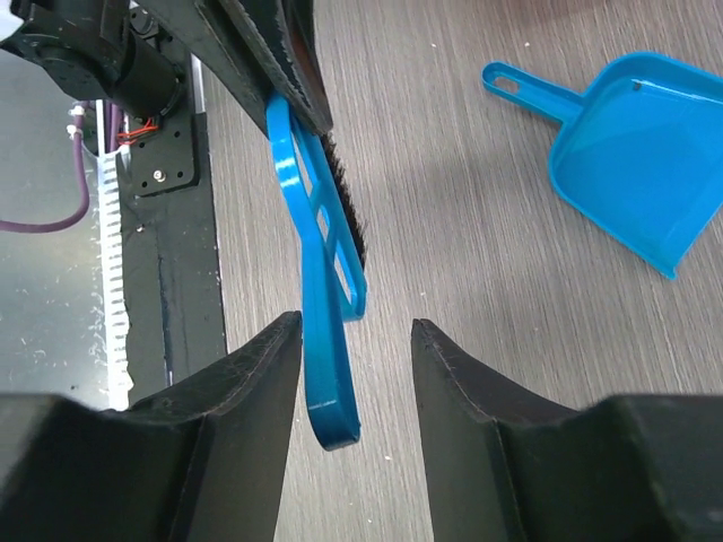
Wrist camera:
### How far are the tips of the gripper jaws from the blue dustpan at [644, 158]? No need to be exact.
27 cm

